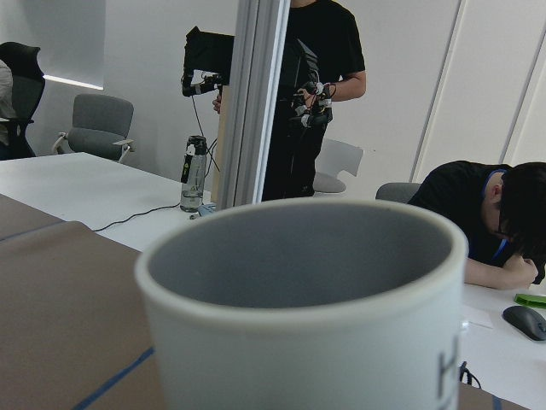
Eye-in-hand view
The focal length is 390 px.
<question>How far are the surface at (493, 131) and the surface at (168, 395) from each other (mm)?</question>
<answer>About 2395 mm.</answer>
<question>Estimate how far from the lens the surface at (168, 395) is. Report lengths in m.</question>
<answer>Its depth is about 0.078 m.</answer>
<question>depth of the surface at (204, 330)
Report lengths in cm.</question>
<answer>Its depth is about 6.7 cm.</answer>
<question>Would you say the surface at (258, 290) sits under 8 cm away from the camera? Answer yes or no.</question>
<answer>No</answer>
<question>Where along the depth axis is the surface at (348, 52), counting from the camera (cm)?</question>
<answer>Close to 152.8 cm.</answer>
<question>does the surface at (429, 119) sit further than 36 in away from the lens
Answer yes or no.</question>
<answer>Yes</answer>
